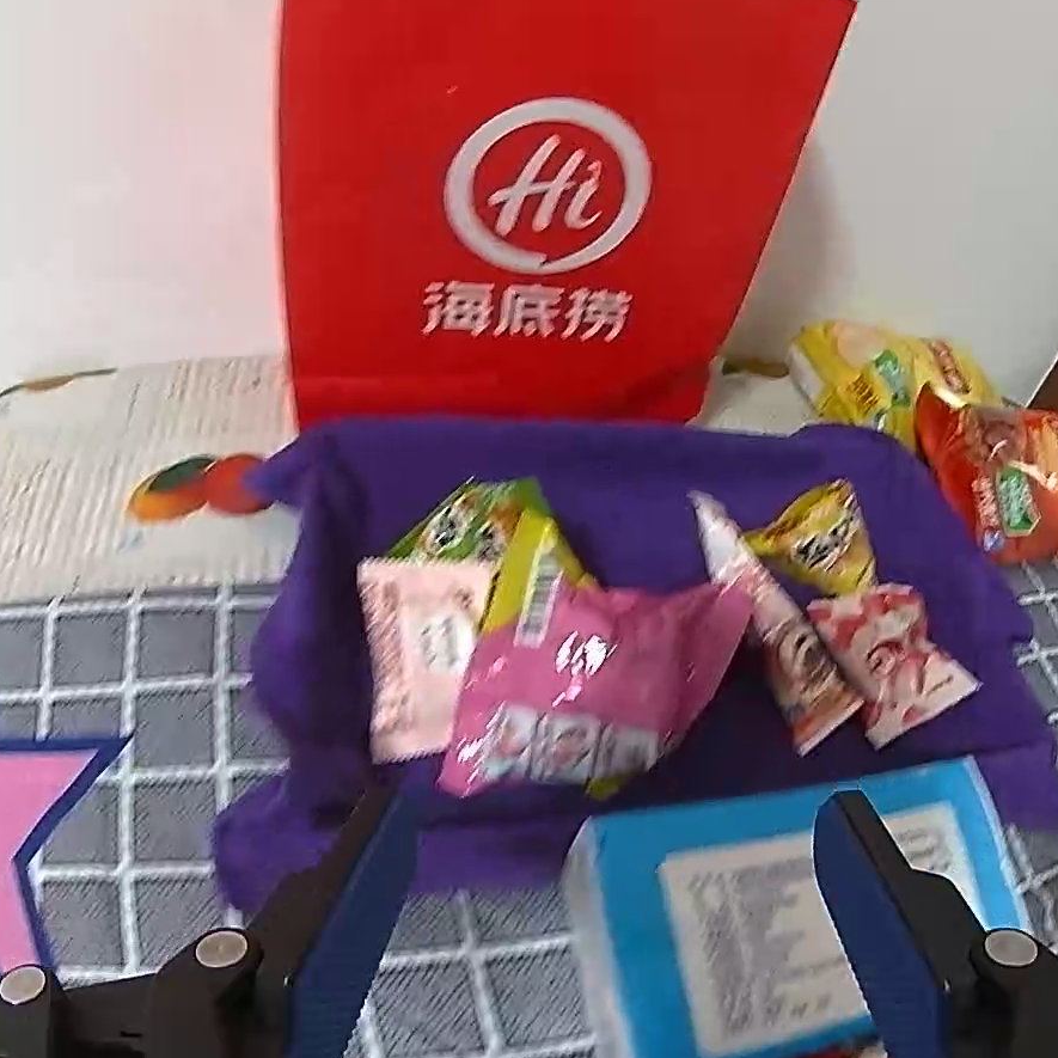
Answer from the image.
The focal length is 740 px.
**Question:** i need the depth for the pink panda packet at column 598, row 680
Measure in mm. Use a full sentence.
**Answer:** The range from the camera to the pink panda packet at column 598, row 680 is 251 millimetres.

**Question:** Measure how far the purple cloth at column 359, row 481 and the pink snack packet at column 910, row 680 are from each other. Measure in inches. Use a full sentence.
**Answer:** The real-world distance between the purple cloth at column 359, row 481 and the pink snack packet at column 910, row 680 is approximately 10.9 inches.

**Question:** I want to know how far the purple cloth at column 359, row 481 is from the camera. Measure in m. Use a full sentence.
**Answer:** The purple cloth at column 359, row 481 is at a depth of 0.324 metres.

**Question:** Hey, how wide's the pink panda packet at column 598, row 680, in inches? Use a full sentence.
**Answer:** A gripper closing on the pink panda packet at column 598, row 680 needs an opening of about 3.8 inches.

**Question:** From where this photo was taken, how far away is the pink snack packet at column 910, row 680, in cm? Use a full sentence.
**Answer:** The distance between the lens and the pink snack packet at column 910, row 680 is 33.1 centimetres.

